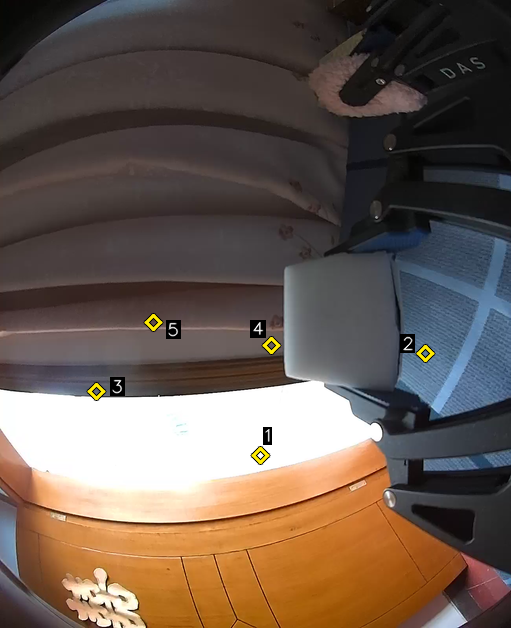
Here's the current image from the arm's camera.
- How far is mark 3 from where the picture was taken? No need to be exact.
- 293 mm
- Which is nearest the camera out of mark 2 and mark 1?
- mark 2
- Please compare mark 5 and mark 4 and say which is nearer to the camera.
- mark 5
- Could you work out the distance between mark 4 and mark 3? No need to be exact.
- 291 mm
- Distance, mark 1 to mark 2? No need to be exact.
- 1091 mm
